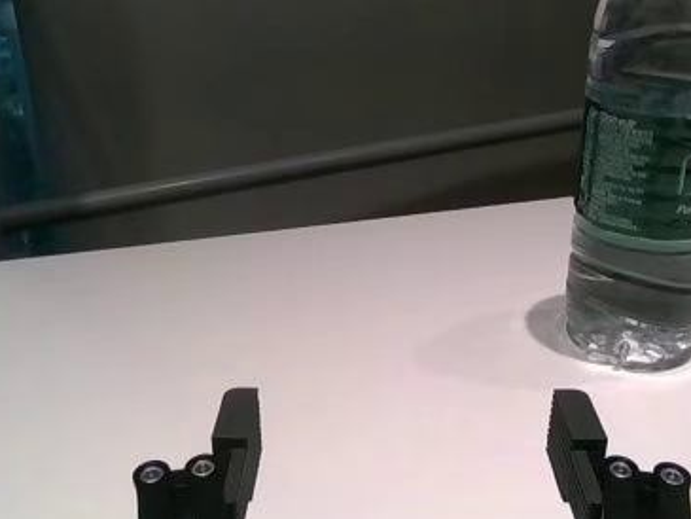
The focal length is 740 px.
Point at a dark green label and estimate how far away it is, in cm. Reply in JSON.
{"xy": [652, 177], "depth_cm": 29.8}
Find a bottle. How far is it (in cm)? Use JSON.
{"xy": [673, 29], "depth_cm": 27.7}
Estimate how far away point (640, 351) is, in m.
0.33
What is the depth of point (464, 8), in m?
0.92
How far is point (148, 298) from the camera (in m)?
0.41
